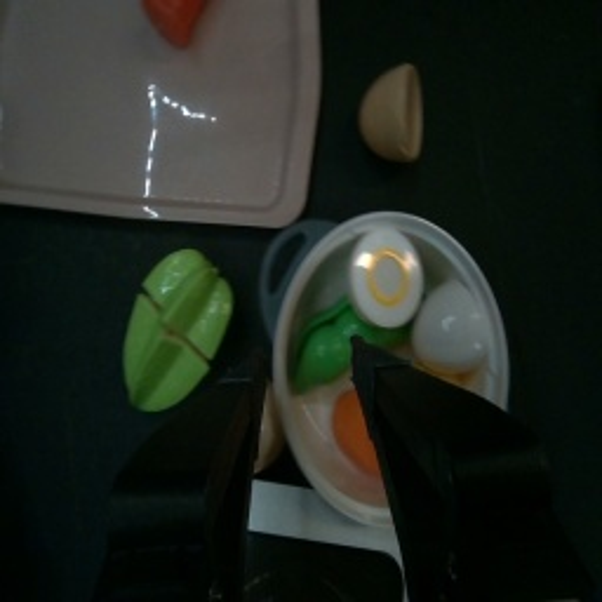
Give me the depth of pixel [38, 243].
8.8in.
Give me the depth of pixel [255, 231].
9.0in.
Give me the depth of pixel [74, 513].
8.6in.
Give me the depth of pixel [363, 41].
9.3in.
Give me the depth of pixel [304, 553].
7.9in.
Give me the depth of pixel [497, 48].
9.5in.
